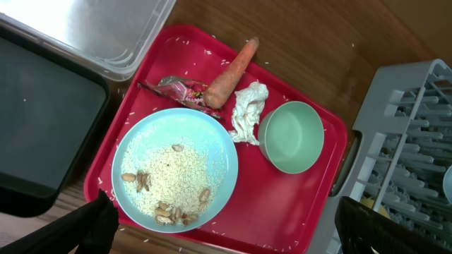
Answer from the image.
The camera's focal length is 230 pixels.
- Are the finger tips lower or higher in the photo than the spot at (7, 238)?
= higher
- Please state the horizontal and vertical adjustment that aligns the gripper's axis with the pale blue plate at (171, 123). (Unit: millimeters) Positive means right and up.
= (-81, -73)
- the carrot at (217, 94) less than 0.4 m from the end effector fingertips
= yes
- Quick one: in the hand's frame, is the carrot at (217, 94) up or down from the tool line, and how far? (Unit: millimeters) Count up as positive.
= -32
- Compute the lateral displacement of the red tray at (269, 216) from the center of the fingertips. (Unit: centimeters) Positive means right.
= 7.8
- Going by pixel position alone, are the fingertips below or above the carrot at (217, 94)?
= below
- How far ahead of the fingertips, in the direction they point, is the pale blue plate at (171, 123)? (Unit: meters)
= 0.238
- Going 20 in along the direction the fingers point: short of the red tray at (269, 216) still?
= no
